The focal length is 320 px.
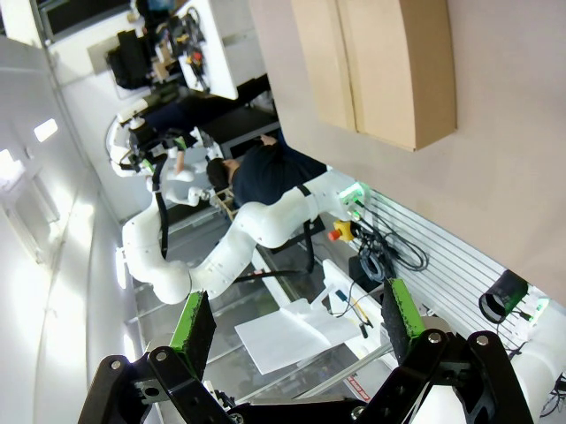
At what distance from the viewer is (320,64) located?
50.3 cm

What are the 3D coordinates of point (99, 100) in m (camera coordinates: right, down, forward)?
(-3.363, -2.170, 4.932)

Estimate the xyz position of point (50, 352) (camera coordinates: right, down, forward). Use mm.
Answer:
(-1721, 979, 1793)

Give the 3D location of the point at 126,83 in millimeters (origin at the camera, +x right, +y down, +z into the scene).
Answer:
(-2635, -2278, 4633)

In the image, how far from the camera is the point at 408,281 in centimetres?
102.4

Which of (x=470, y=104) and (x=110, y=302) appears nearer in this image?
(x=470, y=104)

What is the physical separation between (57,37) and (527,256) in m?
6.536

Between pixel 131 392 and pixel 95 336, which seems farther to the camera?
pixel 95 336

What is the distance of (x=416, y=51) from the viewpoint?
1.113 ft

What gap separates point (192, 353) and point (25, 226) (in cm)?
280.8

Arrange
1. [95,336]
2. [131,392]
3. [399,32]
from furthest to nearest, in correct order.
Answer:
[95,336], [399,32], [131,392]

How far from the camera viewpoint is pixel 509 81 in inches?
12.37

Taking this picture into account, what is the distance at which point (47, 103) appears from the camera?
380.6 centimetres

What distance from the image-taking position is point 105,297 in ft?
11.875

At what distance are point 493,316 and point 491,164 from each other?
36.9 centimetres

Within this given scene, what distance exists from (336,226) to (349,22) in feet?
2.937

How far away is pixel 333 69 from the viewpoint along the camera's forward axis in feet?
1.571

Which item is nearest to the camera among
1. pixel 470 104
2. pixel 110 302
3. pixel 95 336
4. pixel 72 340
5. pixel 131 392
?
pixel 131 392

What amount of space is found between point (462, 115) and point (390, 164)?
0.232 m

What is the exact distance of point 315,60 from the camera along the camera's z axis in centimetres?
51.1

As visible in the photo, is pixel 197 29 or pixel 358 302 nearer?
pixel 358 302

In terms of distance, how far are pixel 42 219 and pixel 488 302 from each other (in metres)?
3.491

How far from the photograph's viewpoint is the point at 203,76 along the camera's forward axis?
182.3 cm
